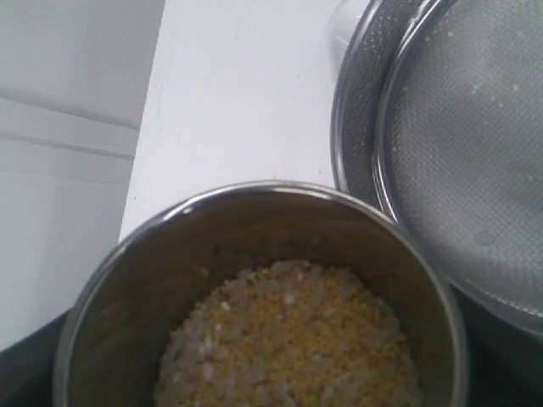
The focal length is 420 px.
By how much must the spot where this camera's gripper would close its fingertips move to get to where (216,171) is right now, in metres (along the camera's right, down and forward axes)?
(-0.048, -0.043, 0.243)

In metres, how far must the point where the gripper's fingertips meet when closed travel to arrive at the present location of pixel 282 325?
0.036

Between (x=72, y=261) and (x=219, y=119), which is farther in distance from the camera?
(x=72, y=261)

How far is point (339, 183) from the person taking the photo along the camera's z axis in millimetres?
221

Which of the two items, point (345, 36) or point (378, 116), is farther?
point (345, 36)

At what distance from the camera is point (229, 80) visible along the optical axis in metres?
0.364

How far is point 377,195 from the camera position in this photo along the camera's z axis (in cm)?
23.8

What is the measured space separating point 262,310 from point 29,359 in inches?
1.70

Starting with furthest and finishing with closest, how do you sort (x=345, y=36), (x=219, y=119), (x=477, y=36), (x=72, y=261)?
(x=72, y=261) → (x=219, y=119) → (x=345, y=36) → (x=477, y=36)

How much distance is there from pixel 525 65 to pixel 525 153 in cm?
4.3

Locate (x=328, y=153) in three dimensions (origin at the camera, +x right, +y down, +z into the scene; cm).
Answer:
(4.0, -2.1, 28.6)

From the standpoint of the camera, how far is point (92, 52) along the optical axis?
2.617 feet

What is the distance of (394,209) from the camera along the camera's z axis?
23.9 cm

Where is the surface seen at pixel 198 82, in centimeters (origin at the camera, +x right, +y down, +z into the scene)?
(-6.7, -9.5, 39.2)

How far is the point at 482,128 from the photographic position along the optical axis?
0.719 feet

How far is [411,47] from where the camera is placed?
0.240 metres

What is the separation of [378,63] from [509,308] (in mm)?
142

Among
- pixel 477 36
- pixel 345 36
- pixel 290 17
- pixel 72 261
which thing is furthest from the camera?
pixel 72 261

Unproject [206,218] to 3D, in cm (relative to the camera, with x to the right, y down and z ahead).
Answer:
(-1.4, 0.8, 9.4)

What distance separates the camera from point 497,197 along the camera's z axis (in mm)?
211

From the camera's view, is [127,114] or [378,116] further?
[127,114]

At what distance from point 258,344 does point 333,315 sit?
0.065ft

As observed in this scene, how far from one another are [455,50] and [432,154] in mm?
58

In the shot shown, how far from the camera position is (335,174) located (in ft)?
0.732

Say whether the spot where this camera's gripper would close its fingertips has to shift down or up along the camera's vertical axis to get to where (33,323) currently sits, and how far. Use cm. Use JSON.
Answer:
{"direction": "down", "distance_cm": 23.8}

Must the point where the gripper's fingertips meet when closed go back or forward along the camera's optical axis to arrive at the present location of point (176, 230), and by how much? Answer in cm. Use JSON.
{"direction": "back", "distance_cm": 2.8}

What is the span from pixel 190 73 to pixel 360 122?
0.219 m
